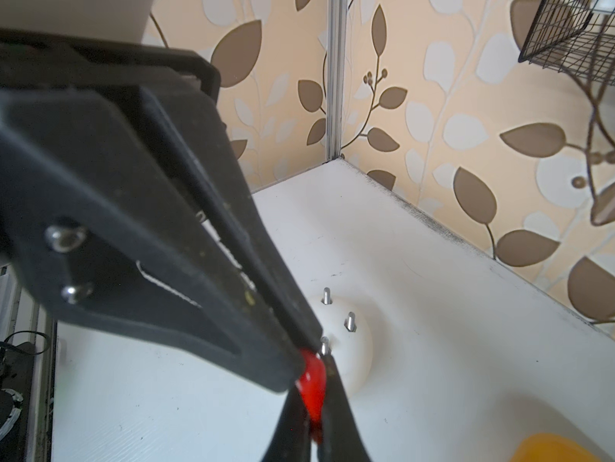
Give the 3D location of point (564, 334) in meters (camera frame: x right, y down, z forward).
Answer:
(0.393, 0.148, 0.392)

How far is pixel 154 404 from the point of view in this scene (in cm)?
35.4

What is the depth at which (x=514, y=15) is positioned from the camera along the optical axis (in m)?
0.345

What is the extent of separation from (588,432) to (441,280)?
233mm

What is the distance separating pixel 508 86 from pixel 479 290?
0.308 meters

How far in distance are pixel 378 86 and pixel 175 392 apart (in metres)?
0.655

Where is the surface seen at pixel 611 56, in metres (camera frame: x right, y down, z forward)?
(0.355, -0.189, 0.291)

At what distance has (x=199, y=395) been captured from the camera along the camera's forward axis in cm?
35.8

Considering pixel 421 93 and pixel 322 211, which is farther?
pixel 322 211

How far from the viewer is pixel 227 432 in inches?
12.95

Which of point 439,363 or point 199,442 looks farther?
point 439,363

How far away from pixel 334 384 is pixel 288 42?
0.677 meters

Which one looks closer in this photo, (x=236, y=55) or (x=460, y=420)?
(x=460, y=420)

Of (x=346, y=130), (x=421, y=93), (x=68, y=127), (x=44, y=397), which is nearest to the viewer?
(x=68, y=127)

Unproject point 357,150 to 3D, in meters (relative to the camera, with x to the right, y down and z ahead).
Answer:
(0.141, -0.209, 0.716)

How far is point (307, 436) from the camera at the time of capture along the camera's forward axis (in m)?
0.064

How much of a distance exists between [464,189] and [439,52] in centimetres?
23.5

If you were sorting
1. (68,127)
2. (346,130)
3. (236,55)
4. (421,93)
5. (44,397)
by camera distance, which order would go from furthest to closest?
(346,130) > (236,55) > (421,93) > (44,397) > (68,127)

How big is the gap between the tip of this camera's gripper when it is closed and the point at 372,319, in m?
0.353

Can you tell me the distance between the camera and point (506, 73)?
1.237ft

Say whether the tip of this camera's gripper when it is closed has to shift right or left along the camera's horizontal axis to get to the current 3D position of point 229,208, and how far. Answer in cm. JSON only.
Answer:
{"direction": "left", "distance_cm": 2.3}

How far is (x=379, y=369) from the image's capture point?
1.215ft

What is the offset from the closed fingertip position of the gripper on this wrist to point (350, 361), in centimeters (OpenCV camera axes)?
(4.7, 8.8, 19.8)

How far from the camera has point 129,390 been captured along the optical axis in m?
0.368

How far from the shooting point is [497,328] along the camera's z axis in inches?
15.84

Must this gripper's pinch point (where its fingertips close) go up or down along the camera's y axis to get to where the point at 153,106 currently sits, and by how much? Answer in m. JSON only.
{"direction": "up", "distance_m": 0.079}
